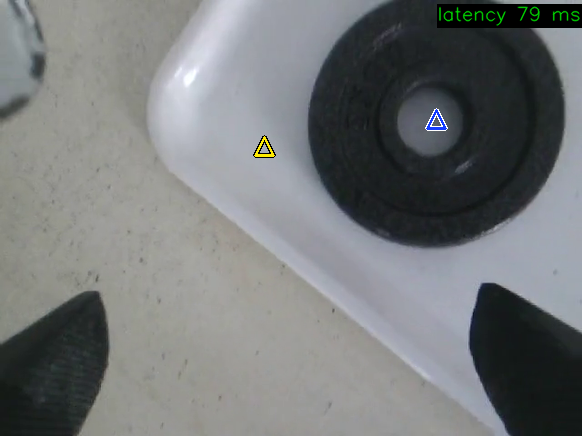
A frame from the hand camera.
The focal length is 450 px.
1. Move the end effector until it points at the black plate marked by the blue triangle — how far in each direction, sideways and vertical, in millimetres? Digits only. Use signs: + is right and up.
[59, 40]
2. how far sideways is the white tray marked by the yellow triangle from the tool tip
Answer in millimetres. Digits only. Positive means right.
-9
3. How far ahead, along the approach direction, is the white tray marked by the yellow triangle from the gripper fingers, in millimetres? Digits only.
83
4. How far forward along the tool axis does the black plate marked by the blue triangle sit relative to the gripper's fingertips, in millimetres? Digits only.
73
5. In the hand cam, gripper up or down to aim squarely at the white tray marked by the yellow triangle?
up
